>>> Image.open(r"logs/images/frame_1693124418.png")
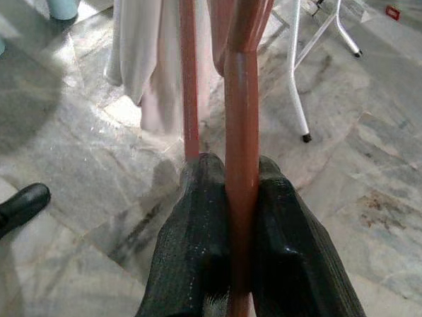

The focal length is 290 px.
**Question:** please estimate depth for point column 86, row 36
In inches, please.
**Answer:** 35.7 inches

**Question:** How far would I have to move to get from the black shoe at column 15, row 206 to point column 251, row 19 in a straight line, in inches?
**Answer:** 29.3 inches

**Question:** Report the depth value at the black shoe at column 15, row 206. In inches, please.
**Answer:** 25.2 inches

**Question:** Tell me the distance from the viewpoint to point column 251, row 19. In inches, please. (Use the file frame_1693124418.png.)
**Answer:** 2.4 inches

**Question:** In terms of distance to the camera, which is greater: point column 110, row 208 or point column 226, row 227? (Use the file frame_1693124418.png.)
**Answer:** Point column 110, row 208

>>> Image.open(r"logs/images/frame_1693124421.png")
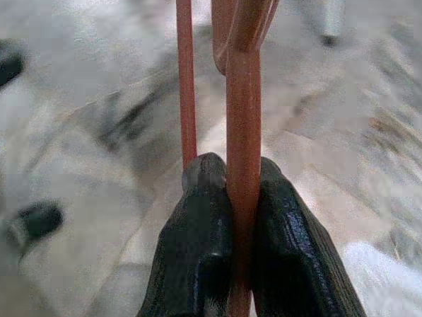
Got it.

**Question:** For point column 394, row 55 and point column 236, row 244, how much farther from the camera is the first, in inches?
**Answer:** 33.3 inches

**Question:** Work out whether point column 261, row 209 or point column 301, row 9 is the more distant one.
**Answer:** Point column 301, row 9

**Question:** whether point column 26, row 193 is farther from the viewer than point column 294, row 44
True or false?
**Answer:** False

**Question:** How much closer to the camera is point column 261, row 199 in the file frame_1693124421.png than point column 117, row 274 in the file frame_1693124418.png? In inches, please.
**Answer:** 23.9 inches

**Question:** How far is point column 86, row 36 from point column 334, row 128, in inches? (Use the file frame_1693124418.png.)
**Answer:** 34.3 inches

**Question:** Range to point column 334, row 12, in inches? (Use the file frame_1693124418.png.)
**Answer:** 39.7 inches

